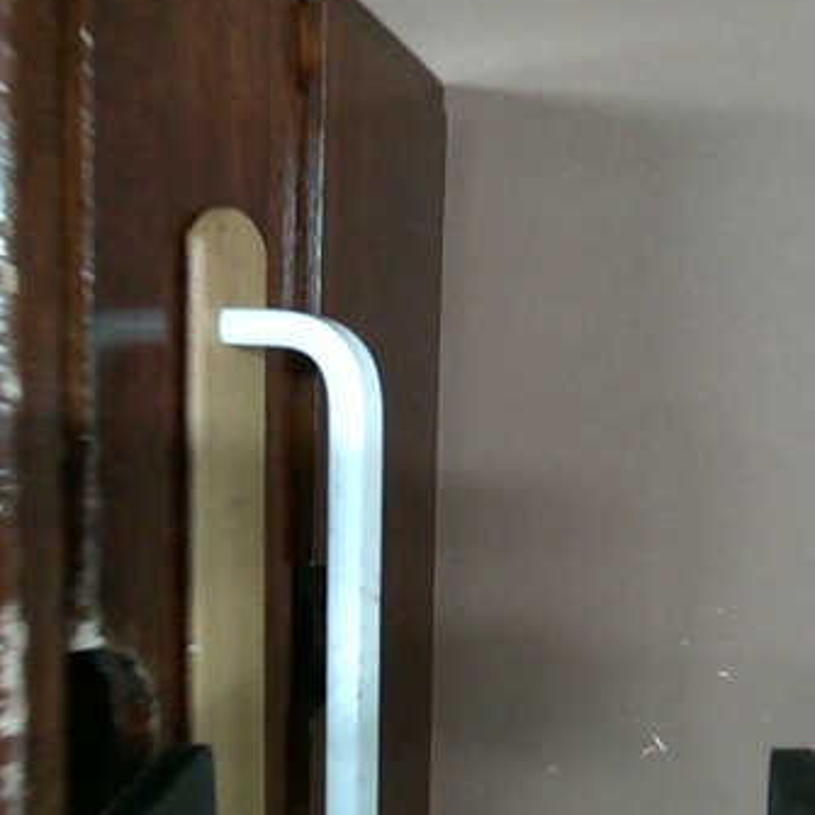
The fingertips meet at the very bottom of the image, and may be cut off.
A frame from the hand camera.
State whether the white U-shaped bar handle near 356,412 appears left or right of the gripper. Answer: Left.
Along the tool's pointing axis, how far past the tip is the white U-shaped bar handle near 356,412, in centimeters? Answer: About 3.0 centimeters.
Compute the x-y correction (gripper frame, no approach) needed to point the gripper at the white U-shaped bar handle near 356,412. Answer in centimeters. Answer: 2.8 centimeters to the left / 6.6 centimeters up.
